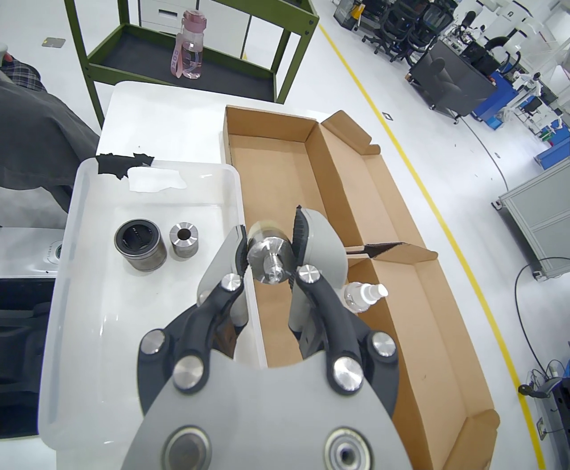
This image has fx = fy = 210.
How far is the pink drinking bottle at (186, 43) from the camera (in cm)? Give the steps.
Physical size ≈ 9.5 cm
Endpoints: (175, 43), (203, 45)
Size in pixels = √((203 − 175)² + (45 − 43)²) = 28 px
Depth = focal length × physical size / size in pixels = 210 × 9.5 / 28 = 71.2 cm
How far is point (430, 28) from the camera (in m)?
2.624
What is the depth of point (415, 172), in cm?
186.3
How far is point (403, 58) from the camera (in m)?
3.359
